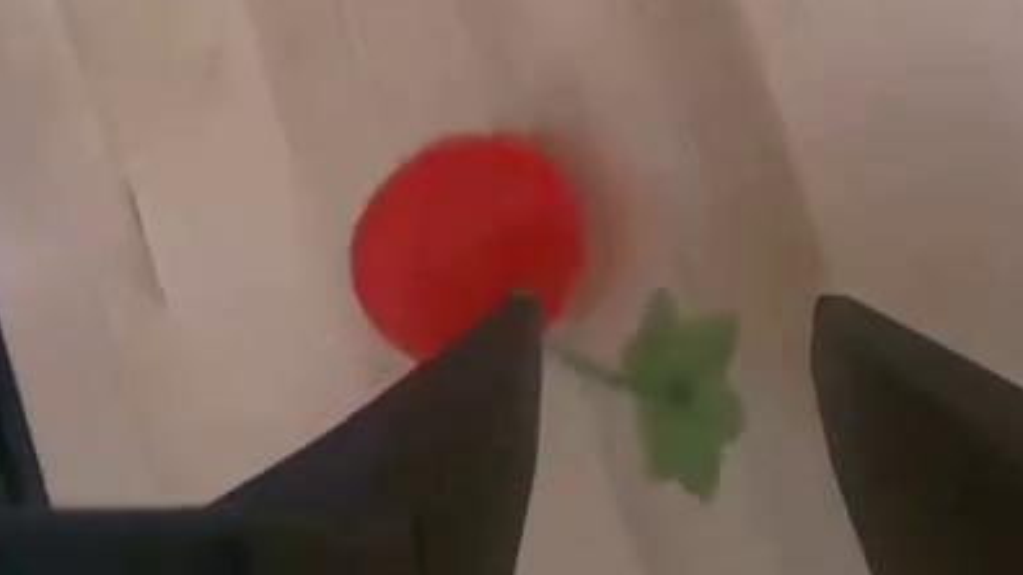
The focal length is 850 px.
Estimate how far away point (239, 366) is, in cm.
18.4
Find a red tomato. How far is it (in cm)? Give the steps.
Pixel: (467, 236)
Opposite edges: (352, 274), (575, 207)
Span in pixels = sqrt((575 - 352)^2 + (274 - 207)^2) = 233 px
Real span: about 4.0 cm
Distance = focal length * real span / span in pixels = 850 * 4.0 / 233 = 14.6 cm
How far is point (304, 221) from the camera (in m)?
0.176
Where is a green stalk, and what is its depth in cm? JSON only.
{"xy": [682, 387], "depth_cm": 14.7}
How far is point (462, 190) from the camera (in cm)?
14.0
